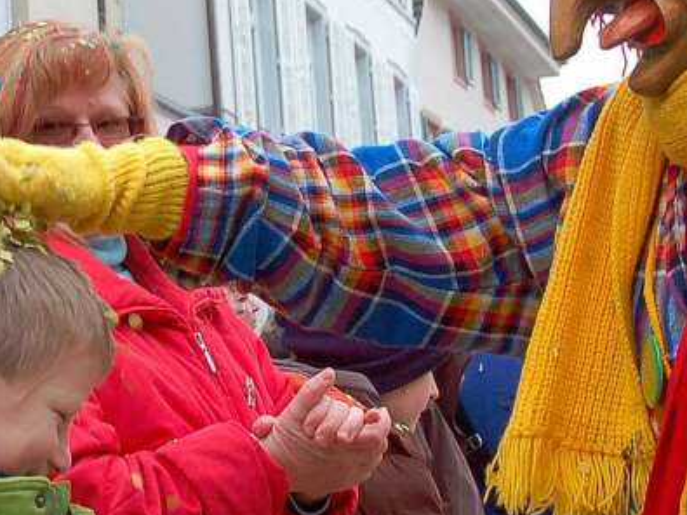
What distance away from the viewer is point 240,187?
94.2 inches

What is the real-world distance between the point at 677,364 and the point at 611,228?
0.84ft

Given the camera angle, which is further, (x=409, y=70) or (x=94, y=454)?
(x=409, y=70)

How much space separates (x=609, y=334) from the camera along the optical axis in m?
2.34

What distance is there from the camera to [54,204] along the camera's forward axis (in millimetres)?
2239

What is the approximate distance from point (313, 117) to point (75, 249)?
16476 mm

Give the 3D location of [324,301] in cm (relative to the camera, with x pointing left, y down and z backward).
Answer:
(3, 6, -250)

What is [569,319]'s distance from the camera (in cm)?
234

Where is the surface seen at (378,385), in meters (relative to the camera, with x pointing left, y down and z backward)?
(-0.07, 0.26, -3.59)

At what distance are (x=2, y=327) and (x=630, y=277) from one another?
842mm

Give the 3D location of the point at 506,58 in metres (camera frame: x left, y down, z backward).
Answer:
(-2.76, -3.38, -29.50)

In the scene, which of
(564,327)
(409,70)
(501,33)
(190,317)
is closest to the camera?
(564,327)

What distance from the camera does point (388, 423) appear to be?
281 centimetres

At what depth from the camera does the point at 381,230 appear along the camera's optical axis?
98.0 inches

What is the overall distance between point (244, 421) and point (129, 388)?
25cm

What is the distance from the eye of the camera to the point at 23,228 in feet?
7.60

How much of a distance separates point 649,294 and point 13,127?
1299 millimetres

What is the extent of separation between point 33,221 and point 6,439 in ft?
0.97

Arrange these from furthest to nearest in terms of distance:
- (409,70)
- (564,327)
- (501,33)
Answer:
(501,33) → (409,70) → (564,327)

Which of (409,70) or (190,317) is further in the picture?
(409,70)

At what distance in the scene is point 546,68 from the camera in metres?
30.7

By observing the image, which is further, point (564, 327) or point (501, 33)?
point (501, 33)

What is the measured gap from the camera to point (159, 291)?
9.92 ft
